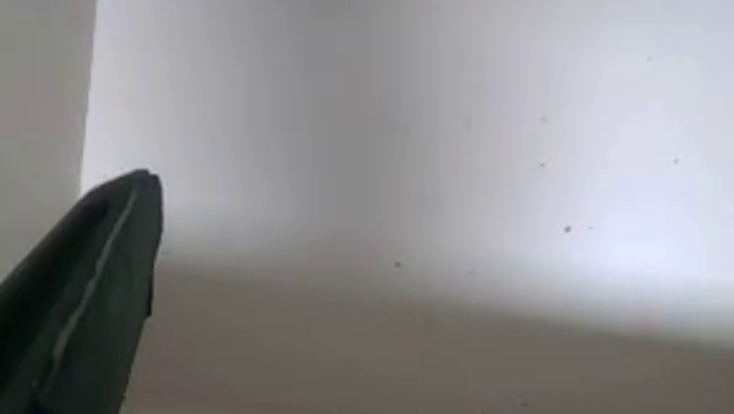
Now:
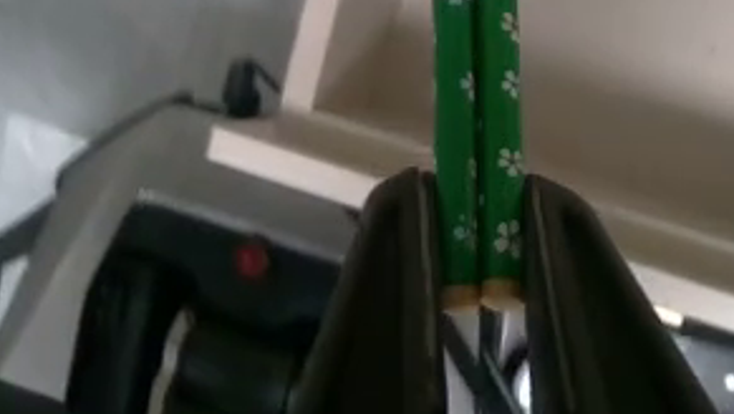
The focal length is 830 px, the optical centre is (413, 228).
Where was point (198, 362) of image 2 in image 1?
out of view
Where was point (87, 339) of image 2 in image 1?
out of view
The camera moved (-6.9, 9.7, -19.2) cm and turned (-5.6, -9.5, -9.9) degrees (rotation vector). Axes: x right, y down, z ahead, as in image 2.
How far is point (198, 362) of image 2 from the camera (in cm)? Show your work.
Same point in image 1: out of view, so can't triangulate
Depth ≈ 83.9 cm
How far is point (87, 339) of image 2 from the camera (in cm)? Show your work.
Same point in image 1: out of view, so can't triangulate
Depth ≈ 83.9 cm
